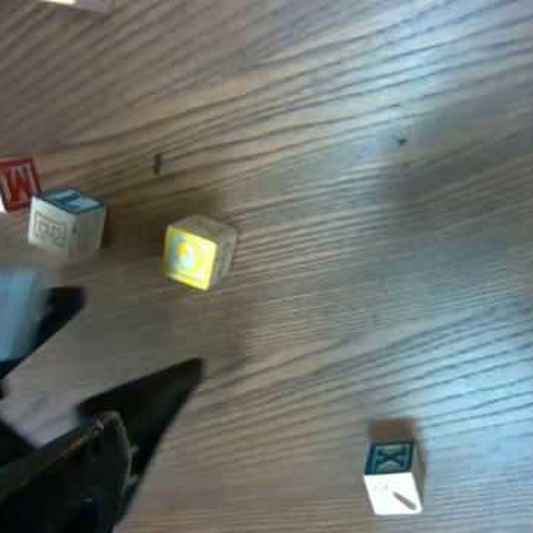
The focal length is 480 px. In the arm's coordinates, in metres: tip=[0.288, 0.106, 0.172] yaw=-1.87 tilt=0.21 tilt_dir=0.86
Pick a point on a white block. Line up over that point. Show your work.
White block: pixel (68, 213)
Going straight down, the gripper lands at: (403, 219)
Error right in the picture ≈ -0.187 m
Error up in the picture ≈ 0.000 m
Picture right, in the arm's axes = (cos(yaw), sin(yaw)) = (cos(-1.87), sin(-1.87)) = (-0.295, -0.956)
Picture up, in the arm's axes = (-sin(yaw), cos(yaw)) = (0.956, -0.295)
Move = error right × picture right + error up × picture up = -0.187 × (-0.295, -0.956) + 0.000 × (0.956, -0.295) = (0.055, 0.179) m
Target = tip + move = (0.288, 0.106) + (0.055, 0.179) = (0.343, 0.285) m
Length of the move = √(0.055² + 0.179²) = 0.187 m
Lined up before moving (within 0.02 m)? 0.187 ≥ 0.02, so no
